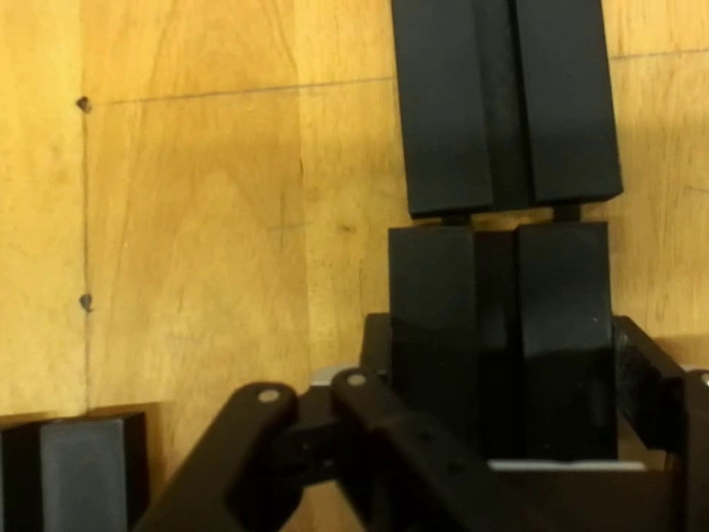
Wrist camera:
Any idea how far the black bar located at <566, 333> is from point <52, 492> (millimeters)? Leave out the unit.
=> 160
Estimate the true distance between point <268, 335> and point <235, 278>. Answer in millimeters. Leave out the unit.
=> 22
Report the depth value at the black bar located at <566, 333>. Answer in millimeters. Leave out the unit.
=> 147
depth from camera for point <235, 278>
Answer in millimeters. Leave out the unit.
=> 184
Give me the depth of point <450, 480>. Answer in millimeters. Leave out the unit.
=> 81
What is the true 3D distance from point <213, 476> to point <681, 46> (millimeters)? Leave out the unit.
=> 183
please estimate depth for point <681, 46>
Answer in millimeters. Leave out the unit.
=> 168
